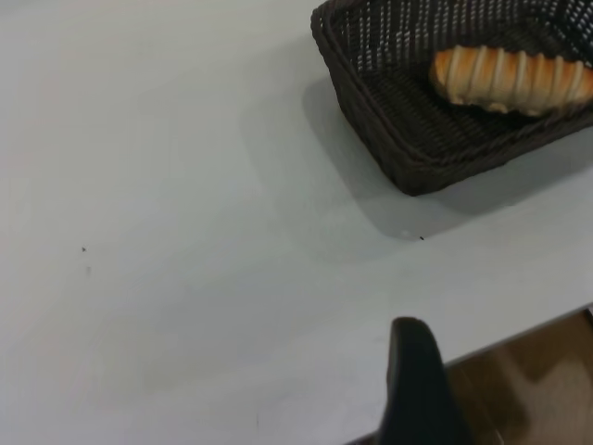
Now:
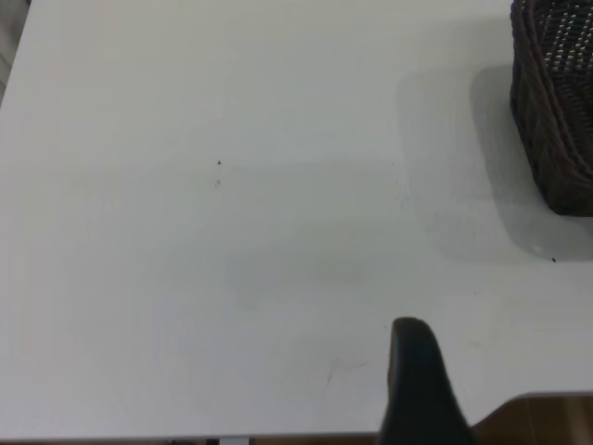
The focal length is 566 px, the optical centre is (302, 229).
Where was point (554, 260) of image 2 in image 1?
[422, 238]
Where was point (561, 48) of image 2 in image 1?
[368, 49]
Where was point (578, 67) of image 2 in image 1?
[389, 61]
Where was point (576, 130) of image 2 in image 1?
[404, 117]
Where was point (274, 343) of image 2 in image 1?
[195, 408]
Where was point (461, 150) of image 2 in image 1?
[313, 165]
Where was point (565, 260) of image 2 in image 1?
[431, 236]
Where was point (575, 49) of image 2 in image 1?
[381, 46]
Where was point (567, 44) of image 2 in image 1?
[372, 45]
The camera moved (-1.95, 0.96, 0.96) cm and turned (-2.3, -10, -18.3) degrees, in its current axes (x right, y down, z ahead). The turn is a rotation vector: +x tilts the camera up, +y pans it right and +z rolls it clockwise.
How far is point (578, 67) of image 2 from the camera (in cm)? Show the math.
Same point in image 1: (389, 61)
Lens distortion: small
With the camera's turn undone = (389, 61) rotated by (2.3, 10, 18.3) degrees = (551, 81)
Shift in x = 551 − 578 = -27 px
Pixels from centre = 551 − 302 = 249 px
Depth = (focal length × move right − pixels from centre × move ahead) ÷ shift = (566 × (-1.95) − 249 × 0.96) ÷ (-27) = (-1103.7 − 239.04) ÷ (-27) = -1342.74 ÷ (-27) = 49.7 cm
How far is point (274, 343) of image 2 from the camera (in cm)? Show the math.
Same point in image 1: (195, 408)
Lens distortion: small
With the camera's turn undone = (195, 408) rotated by (2.3, 10, 18.3) degrees = (249, 354)
Shift in x = 249 − 274 = -25 px
Pixels from centre = 249 − 302 = -53 px
Depth = (focal length × move right − pixels from centre × move ahead) ÷ shift = (566 × (-1.95) − (-53) × 0.96) ÷ (-25) = (-1103.7 − (-50.88)) ÷ (-25) = -1052.82 ÷ (-25) = 42.1 cm
